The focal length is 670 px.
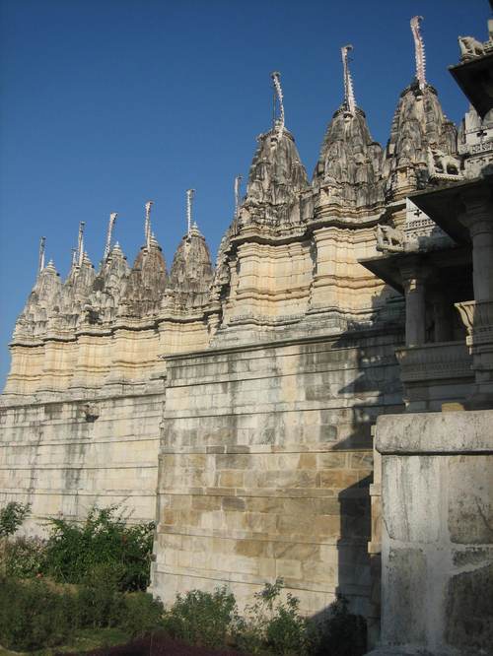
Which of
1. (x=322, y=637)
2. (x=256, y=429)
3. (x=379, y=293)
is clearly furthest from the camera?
(x=379, y=293)

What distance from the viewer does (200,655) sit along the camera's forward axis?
381 inches

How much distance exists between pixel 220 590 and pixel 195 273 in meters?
27.1

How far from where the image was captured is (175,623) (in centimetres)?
1214

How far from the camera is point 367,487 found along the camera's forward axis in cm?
1255

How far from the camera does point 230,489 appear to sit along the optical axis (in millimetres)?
14664

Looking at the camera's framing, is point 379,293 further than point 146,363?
No

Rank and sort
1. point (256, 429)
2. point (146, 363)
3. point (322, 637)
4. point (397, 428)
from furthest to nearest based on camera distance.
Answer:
point (146, 363)
point (256, 429)
point (322, 637)
point (397, 428)

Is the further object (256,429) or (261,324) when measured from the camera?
(261,324)

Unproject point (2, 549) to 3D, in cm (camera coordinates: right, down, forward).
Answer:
(-818, 742, 2247)

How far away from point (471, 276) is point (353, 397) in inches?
128

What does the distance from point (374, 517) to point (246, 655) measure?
10.3ft

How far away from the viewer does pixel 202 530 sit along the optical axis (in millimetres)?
14844

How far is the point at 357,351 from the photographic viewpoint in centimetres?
1339

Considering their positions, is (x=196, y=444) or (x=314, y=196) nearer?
(x=196, y=444)

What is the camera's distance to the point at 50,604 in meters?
13.0

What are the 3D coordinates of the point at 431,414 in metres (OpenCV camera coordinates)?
(0.79, 0.37, 2.88)

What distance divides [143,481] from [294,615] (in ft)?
42.5

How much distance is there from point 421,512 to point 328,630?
10.1m

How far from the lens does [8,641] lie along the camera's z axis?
12.0m

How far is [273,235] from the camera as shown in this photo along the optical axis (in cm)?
2769

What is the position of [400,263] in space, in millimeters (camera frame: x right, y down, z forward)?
(2820, -1180, 12258)

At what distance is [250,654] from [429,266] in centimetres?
736
